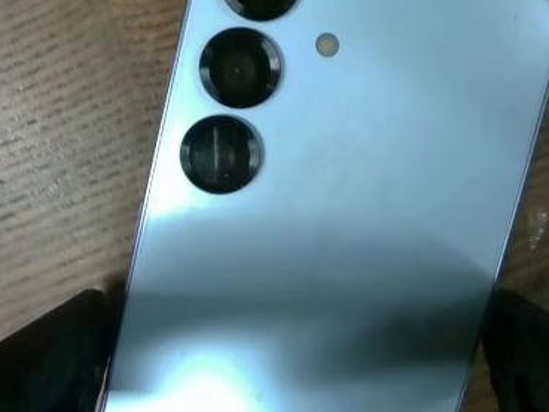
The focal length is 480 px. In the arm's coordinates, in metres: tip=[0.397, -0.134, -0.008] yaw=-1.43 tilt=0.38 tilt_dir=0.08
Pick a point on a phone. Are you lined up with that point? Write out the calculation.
Phone: at (332, 174)
Going straight down, the gripper lands at: (298, 316)
Gap right in the picture: about 0.006 m
Gap up in the picture: about 0.028 m
Picture right, in the arm's axes = (cos(yaw), sin(yaw)) = (cos(-1.43), sin(-1.43)) = (0.140, -0.990)
Picture up, in the arm's axes = (-sin(yaw), cos(yaw)) = (0.990, 0.140)
Move = gap right * picture right + gap up * picture up = 0.006 * (0.140, -0.990) + 0.028 * (0.990, 0.140) = (0.029, -0.002) m
New position = tip + move = (0.397, -0.134) + (0.029, -0.002) = (0.426, -0.136) m
Distance to move = sqrt(0.029^2 + (-0.002)^2) = 0.029 m
Lined up (within 0.02 m)? 0.029 >= 0.02, so no
